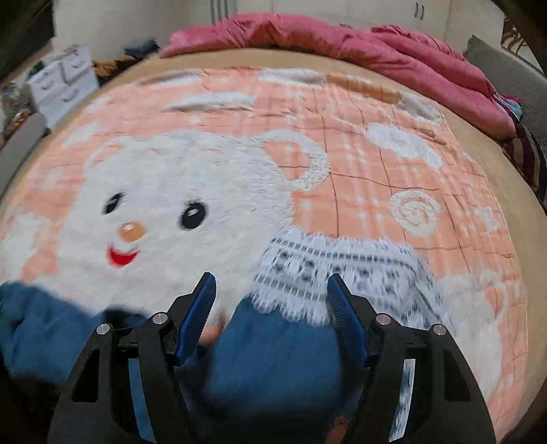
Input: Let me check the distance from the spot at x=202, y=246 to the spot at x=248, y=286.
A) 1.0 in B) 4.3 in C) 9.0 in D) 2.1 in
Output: D) 2.1 in
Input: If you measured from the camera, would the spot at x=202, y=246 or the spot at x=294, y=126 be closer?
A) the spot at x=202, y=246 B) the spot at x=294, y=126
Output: A) the spot at x=202, y=246
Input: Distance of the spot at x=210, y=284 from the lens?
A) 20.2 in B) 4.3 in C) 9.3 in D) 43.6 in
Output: B) 4.3 in
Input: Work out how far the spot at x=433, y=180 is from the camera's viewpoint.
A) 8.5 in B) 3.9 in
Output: A) 8.5 in
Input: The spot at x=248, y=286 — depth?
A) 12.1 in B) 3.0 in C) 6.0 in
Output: C) 6.0 in
